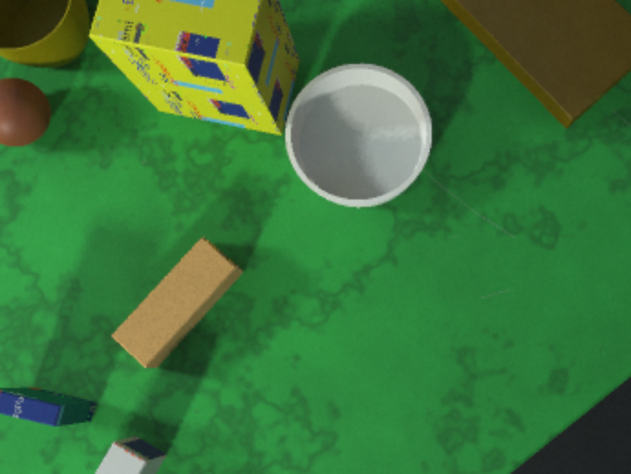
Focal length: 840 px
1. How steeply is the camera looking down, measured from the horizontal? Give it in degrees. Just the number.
79
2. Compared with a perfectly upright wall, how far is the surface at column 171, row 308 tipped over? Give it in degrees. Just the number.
90
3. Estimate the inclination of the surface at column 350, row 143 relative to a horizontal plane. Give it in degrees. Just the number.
0
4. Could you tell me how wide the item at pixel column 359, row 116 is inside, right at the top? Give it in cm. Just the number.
7.8
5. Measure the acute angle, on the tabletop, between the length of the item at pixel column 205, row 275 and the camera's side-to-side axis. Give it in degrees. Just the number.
48
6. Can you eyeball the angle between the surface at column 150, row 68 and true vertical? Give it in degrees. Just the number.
0
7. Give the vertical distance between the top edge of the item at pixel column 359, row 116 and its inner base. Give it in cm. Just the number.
2.0
